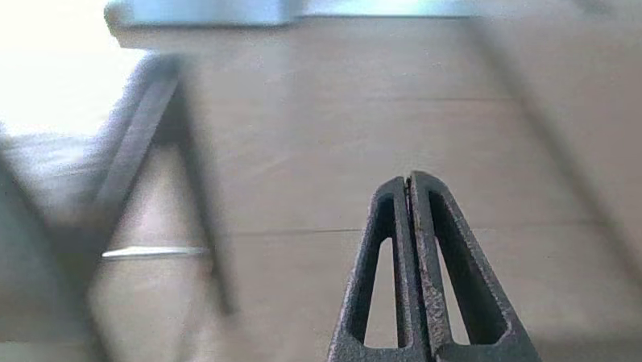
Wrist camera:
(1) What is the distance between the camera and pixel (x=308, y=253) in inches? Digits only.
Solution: 47.1
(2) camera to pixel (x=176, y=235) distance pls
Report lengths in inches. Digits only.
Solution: 49.1
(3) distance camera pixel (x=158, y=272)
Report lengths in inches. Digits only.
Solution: 45.5
